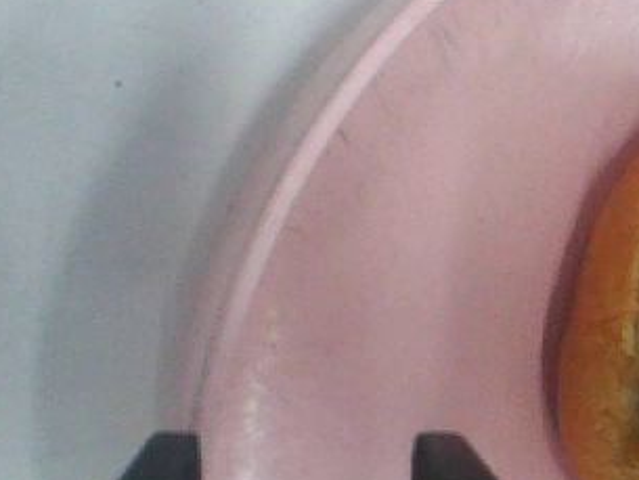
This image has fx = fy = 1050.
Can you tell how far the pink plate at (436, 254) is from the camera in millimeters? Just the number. 185
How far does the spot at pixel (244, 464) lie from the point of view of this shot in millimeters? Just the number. 167
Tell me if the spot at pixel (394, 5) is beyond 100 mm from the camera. Yes
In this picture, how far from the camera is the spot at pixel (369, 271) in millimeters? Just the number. 177
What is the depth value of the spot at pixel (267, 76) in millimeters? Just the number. 173
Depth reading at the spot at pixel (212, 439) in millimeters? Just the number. 162
